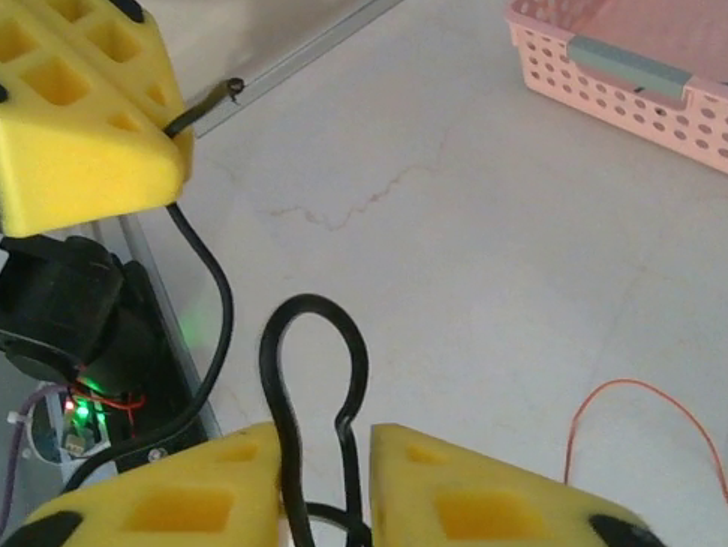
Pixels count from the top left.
Question: Let me know the depth of the pink basket at (656, 105).
A: 39.1 cm B: 81.5 cm
Answer: A

Question: Let me know the depth of point (286, 90).
A: 88.9 cm B: 58.8 cm
Answer: B

Question: Let me know the depth of point (463, 161).
A: 23.8 cm B: 95.7 cm C: 47.7 cm
Answer: C

Question: Let me know the depth of point (691, 17).
A: 47.0 cm B: 100.5 cm
Answer: A

